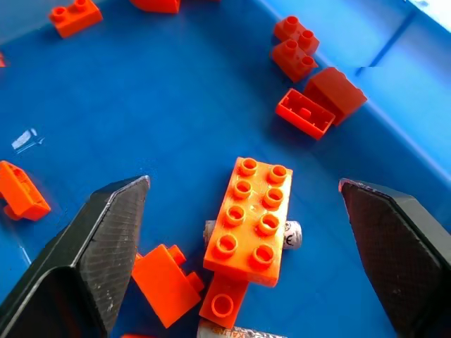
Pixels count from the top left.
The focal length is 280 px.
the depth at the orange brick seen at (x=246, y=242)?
11.4cm
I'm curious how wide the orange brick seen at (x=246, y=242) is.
2.9cm
